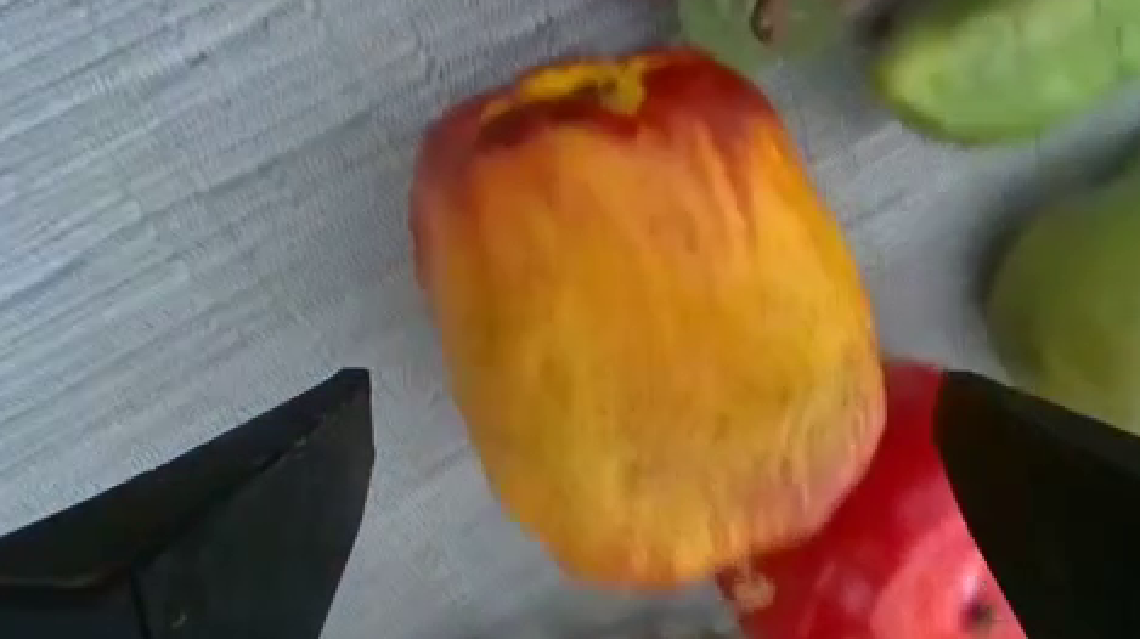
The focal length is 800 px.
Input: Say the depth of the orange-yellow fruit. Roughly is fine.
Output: approx. 105 millimetres
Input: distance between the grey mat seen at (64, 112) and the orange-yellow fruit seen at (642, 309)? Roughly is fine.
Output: approx. 100 millimetres
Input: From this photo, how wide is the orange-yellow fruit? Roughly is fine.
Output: approx. 63 millimetres
